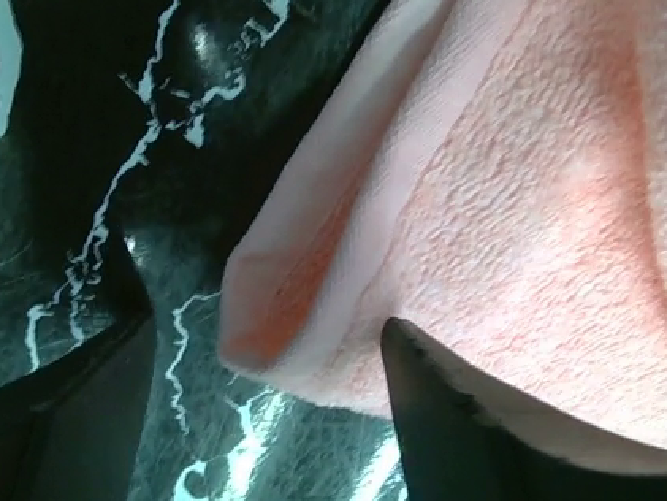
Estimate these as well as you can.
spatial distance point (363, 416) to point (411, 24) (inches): 4.7
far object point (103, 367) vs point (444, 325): point (444, 325)
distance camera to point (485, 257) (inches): 5.9
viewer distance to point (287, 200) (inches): 5.4
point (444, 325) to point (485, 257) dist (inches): 0.8
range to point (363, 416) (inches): 7.7
